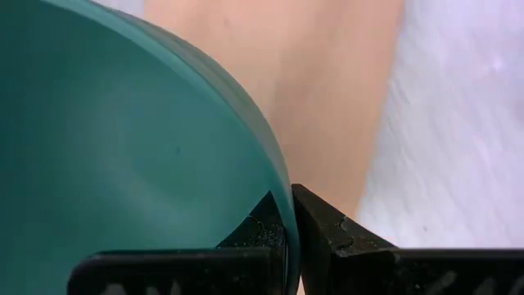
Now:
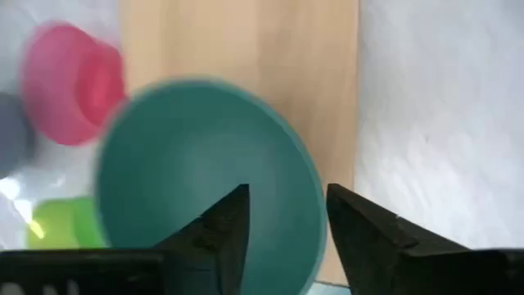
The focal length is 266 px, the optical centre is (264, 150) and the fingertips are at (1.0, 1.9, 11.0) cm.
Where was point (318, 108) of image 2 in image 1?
[322, 162]
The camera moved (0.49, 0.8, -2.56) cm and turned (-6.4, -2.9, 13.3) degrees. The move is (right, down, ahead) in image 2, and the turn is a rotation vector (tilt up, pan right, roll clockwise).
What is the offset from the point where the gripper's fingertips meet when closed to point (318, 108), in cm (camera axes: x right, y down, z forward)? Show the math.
In image 1: (322, 162)
Lens distortion: small
Without the rotation = (322, 162) rotated by (6.4, 2.9, -13.3) degrees = (334, 117)
Shift in x = 334 − 318 = 16 px
Pixels from centre = 334 − 264 = 70 px
Depth = (focal length × move right − pixels from centre × move ahead) / shift = (266 × 0.49 − 70 × (-2.56)) / 16 = (130.34 − (-179.2)) / 16 = 309.54 / 16 = 19.3 cm
Right of the camera = (x − centre x) × depth / focal length = (318 − 264) × 19.3 / 266 = 3.9 cm
Down from the camera = (y − centre y) × depth / focal length = (108 − 150) × 19.3 / 266 = -3.0 cm
Offset = (right, down, depth) − fingertips = (3.9, -3.0, 19.3) − (1.0, 1.9, 11.0) = (2.9, -4.9, 8.3) cm
Would closing now pinch that exact spot? no
